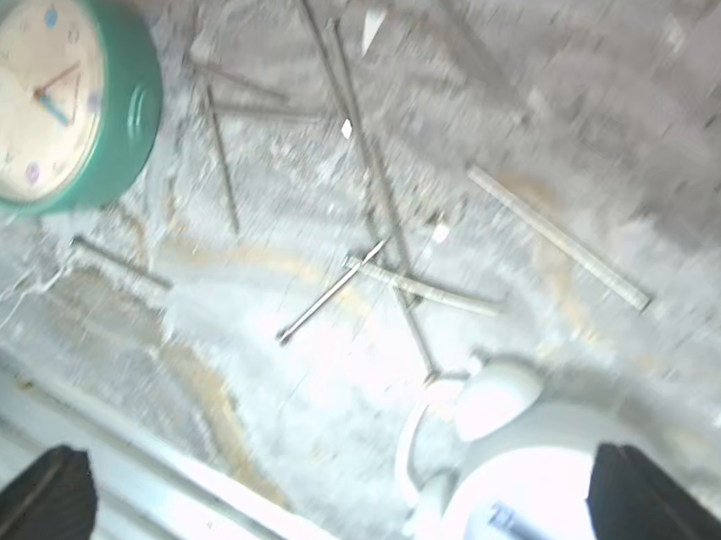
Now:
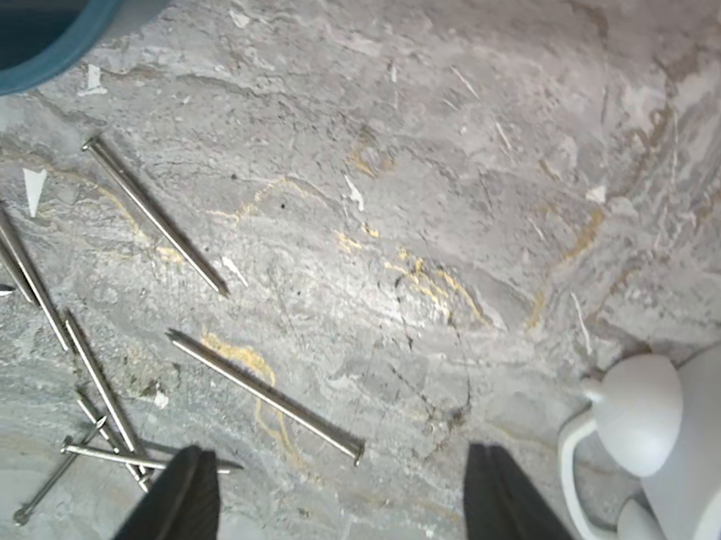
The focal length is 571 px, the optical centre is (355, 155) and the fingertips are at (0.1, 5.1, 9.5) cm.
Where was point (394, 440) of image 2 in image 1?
[687, 298]
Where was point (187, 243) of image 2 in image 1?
[499, 77]
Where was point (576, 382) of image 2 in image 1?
out of view
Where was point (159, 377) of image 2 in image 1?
[444, 207]
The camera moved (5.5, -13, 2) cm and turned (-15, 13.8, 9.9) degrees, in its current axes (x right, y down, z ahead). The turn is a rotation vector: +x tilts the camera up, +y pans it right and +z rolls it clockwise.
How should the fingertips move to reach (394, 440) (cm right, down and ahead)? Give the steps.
In image 1: (687, 298)
Lens distortion: small
Corrected for the turn = (687, 298) rotated by (15, -13.8, -9.9) degrees = (524, 98)
Disparity in y = 98 − 440 = -342 px
Pixels from centre = 98 − 155 = -57 px
Depth = (focal length × move down − pixels from centre × move ahead) ÷ disparity = (571 × (-13) − (-57) × 2) ÷ (-342) = (-7423 − (-114)) ÷ (-342) = -7309 ÷ (-342) = 21.4 cm
Right of the camera ≈ 1.5 cm
Down from the camera ≈ 10.0 cm
Offset = (right, down, depth) − fingertips = (1.5, 10.0, 21.4) − (0.1, 5.1, 9.5) = (1.4, 4.9, 11.9) cm
Between the fingers? no
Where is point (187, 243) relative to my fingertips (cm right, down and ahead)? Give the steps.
In image 1: (499, 77)
Lens distortion: small
Corrected for the turn = (499, 77) rotated by (15, -13.8, -9.9) degrees = (334, -93)
Disparity in y = -93 − 243 = -336 px
Pixels from centre = -93 − 155 = -248 px
Depth = (focal length × move down − pixels from centre × move ahead) ÷ disparity = (571 × (-13) − (-248) × 2) ÷ (-336) = (-7423 − (-496)) ÷ (-336) = -6927 ÷ (-336) = 20.6 cm
Right of the camera ≈ -6.0 cm
Down from the camera ≈ 3.0 cm
Offset = (right, down, depth) − fingertips = (-6.0, 3.0, 20.6) − (0.1, 5.1, 9.5) = (-6.1, -2.1, 11.1) cm
Between the fingers? no
